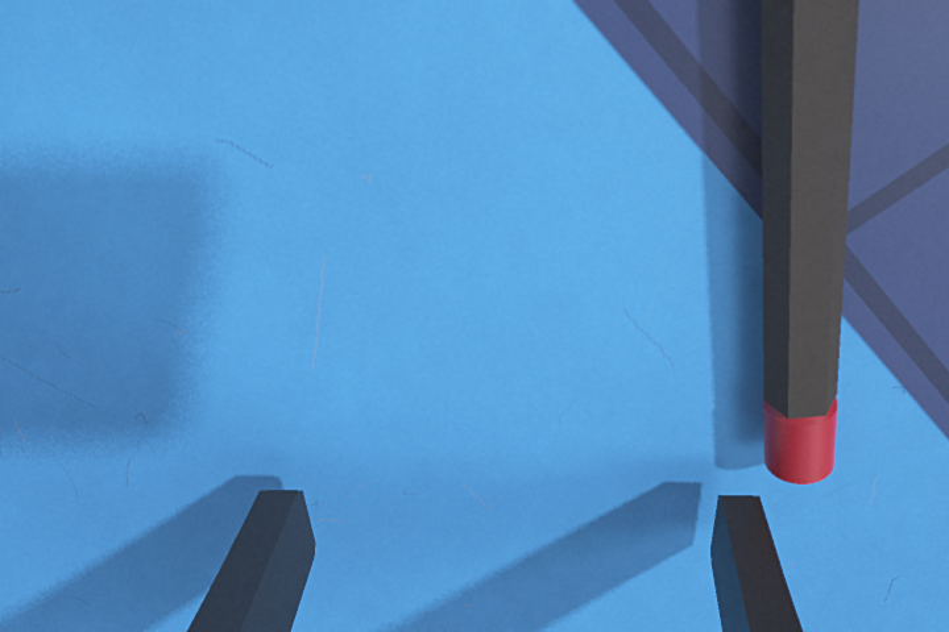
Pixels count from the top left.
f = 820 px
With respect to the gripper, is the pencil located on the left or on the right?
Right

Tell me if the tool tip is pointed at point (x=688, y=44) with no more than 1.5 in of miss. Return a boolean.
False

